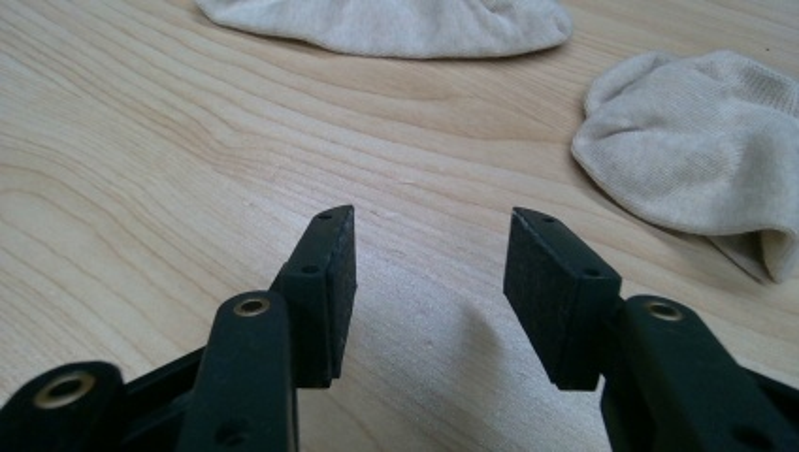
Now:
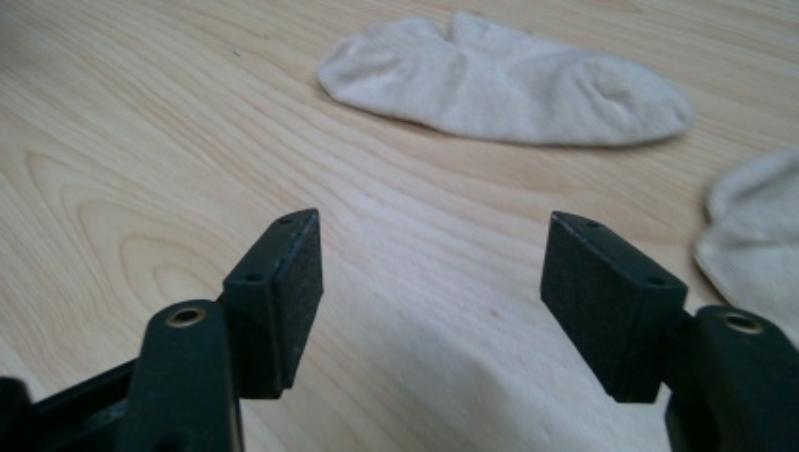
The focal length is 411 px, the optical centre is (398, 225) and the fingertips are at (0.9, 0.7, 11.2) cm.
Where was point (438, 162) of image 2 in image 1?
[323, 78]
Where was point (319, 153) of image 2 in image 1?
[194, 74]
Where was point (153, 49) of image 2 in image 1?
out of view
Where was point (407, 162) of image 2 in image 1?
[291, 79]
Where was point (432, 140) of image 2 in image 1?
[317, 57]
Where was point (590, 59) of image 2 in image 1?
out of view
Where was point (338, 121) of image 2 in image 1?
[217, 43]
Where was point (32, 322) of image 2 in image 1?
out of view
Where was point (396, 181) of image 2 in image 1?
[279, 97]
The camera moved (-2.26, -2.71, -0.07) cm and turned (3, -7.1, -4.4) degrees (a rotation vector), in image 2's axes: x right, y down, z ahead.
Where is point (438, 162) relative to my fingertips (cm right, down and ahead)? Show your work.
Match in image 1: (323, 78)
Lens distortion: small
With the camera's turn undone = (323, 78) rotated by (-3, 7.1, 4.4) degrees = (386, 100)
Parallax in y = 100 - 162 = -62 px
Pixels from centre = 100 - 225 = -125 px
Depth = (focal length * move down - pixels from centre * move ahead) / parallax = (411 * (-2.71) - (-125) * (-0.07)) / (-62) = (-1113.81 - 8.75) / (-62) = -1122.56 / (-62) = 18.1 cm
Right of the camera = (x - centre x) * depth / focal length = (438 - 398) * 18.1 / 411 = 1.8 cm
Down from the camera = (y - centre y) * depth / focal length = (162 - 225) * 18.1 / 411 = -2.8 cm
From the fingertips = (right, down, depth) - fingertips = (1.8, -2.8, 18.1) - (0.9, 0.7, 11.2) = (0.9, -3.5, 6.9) cm
Would closing now pinch that exact spot? no
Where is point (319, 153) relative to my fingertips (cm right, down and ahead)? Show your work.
Match in image 1: (194, 74)
Lens distortion: small
With the camera's turn undone = (194, 74) rotated by (-3, 7.1, 4.4) degrees = (267, 92)
Parallax in y = 92 - 153 = -61 px
Pixels from centre = 92 - 225 = -133 px
Depth = (focal length * move down - pixels from centre * move ahead) / parallax = (411 * (-2.71) - (-133) * (-0.07)) / (-61) = (-1113.81 - 9.31) / (-61) = -1123.12 / (-61) = 18.4 cm
Right of the camera = (x - centre x) * depth / focal length = (319 - 398) * 18.4 / 411 = -3.5 cm
Down from the camera = (y - centre y) * depth / focal length = (153 - 225) * 18.4 / 411 = -3.2 cm
From the fingertips = (right, down, depth) - fingertips = (-3.5, -3.2, 18.4) - (0.9, 0.7, 11.2) = (-4.4, -3.9, 7.2) cm
Would closing now pinch that exact spot? no
